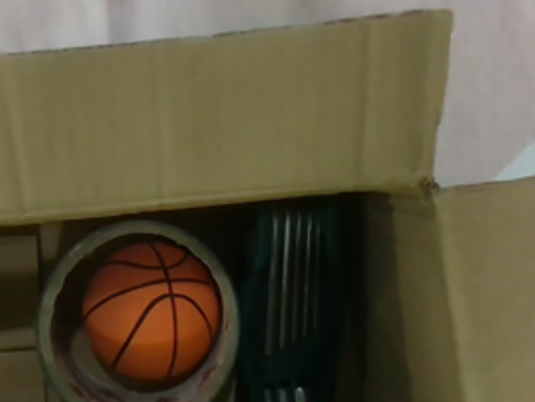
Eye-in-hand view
<question>Can the hand, opened 10 centimetres, get around the small orange basketball? Answer yes or no.</question>
<answer>yes</answer>
<question>Now determine: the box or the small orange basketball, which is farther from the camera?</question>
<answer>the small orange basketball</answer>
<question>Report the point-to-point distance between the small orange basketball at (151, 308) and the box at (97, 122).</question>
<answer>12.1 centimetres</answer>
